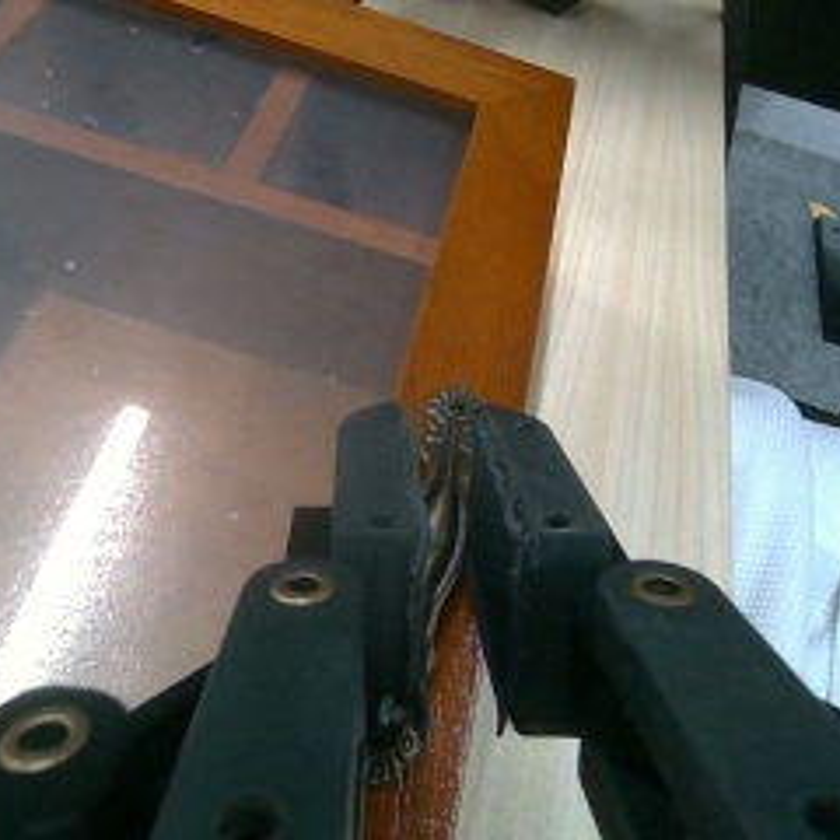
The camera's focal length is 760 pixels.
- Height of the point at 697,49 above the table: 0.0 centimeters
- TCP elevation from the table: 6.8 centimeters
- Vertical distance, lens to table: 16.4 centimeters
